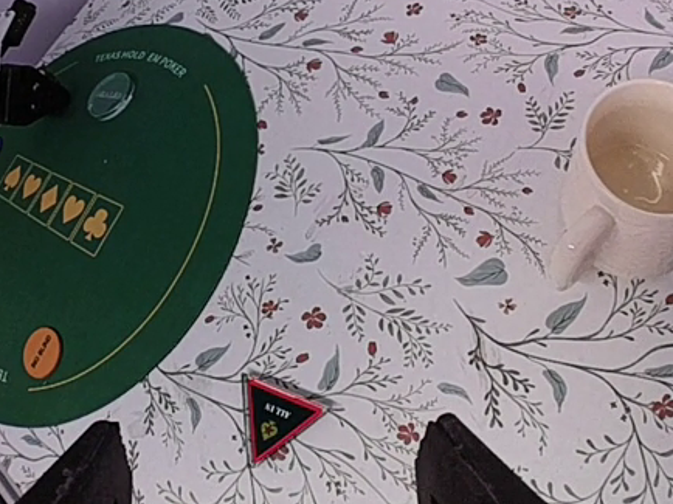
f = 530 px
(1) please estimate depth for the triangular marker seen at (283, 414)
A: 0.612 m B: 1.142 m C: 2.132 m D: 0.328 m
Solution: D
(2) please estimate depth for the cream mug seen at (647, 169)
A: 0.126 m B: 0.282 m C: 0.189 m
Solution: B
(3) Left of the end effector or right of it, where's the cream mug seen at (647, 169)?
A: right B: left
Solution: A
